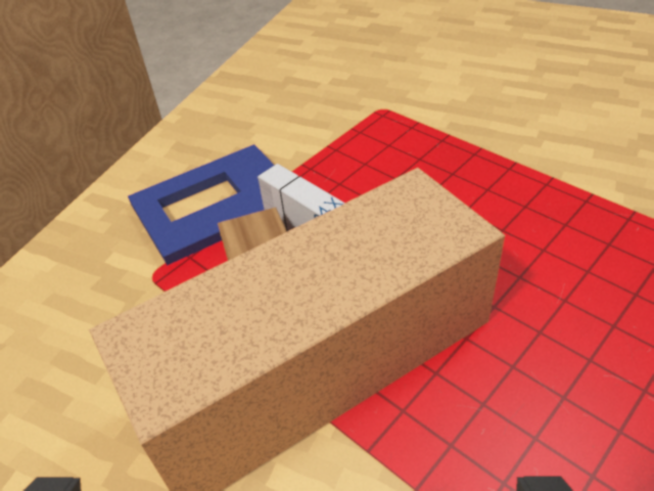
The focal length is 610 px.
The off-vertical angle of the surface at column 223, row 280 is 90 degrees.
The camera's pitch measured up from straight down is 45 degrees.
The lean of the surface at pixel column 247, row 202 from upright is 90 degrees.
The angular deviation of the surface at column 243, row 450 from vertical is 0 degrees.
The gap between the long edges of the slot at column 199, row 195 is 2.9 cm.
